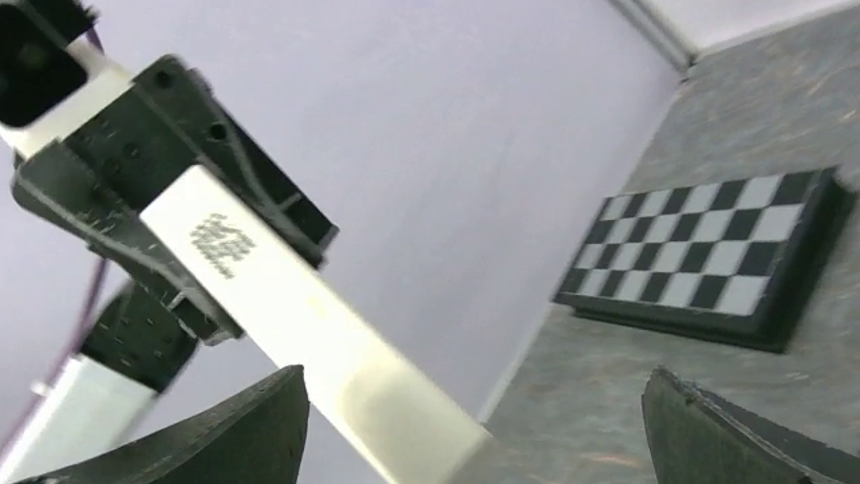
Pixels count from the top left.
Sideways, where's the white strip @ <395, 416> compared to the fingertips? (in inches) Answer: 0.9 in left
